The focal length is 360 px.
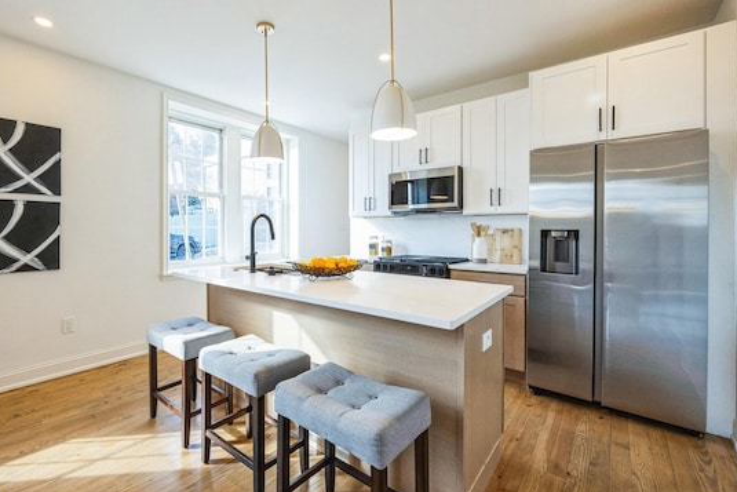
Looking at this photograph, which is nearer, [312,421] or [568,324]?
[312,421]

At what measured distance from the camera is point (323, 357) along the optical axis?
193cm

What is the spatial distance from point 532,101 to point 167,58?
3002 mm

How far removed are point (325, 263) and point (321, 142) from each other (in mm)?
3711

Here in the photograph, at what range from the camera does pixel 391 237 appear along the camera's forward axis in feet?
14.3

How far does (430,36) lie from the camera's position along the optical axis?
2664 millimetres

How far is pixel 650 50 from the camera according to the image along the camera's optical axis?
2350 mm

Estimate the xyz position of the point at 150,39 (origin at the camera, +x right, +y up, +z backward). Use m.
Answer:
(-1.67, 1.58, -2.53)

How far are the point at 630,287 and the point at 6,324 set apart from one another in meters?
4.39

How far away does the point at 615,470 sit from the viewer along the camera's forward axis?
1.95 m

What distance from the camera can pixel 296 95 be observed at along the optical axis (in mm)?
3749

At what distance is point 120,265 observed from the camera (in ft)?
10.4

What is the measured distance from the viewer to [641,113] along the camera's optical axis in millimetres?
2405

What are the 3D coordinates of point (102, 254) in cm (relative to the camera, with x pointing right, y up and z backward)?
(-240, -7, -304)

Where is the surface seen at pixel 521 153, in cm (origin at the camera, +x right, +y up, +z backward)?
(131, 82, -319)

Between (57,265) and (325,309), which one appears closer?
(325,309)

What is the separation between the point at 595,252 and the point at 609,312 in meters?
0.39

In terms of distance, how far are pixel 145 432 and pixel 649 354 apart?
3089mm

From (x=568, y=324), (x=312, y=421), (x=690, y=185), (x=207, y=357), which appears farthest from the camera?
(x=568, y=324)

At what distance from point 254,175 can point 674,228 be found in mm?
4128

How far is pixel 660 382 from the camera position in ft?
7.72

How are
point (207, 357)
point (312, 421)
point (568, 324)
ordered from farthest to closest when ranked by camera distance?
point (568, 324) → point (207, 357) → point (312, 421)

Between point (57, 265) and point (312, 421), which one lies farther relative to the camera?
point (57, 265)
